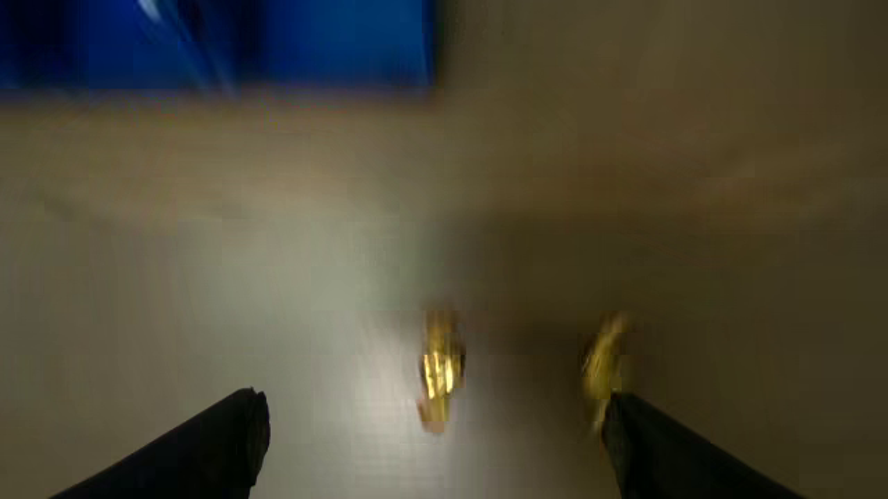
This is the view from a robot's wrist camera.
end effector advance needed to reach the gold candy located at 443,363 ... 10.4 cm
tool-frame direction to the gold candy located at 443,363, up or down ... down
